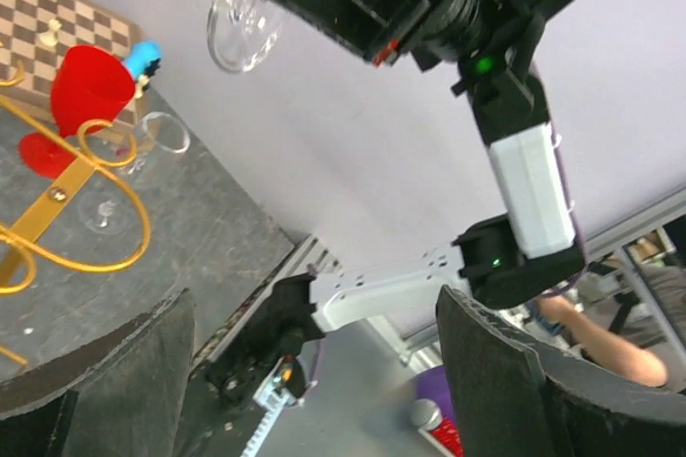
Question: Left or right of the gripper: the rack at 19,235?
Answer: Left

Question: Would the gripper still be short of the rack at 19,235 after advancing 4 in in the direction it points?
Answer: No

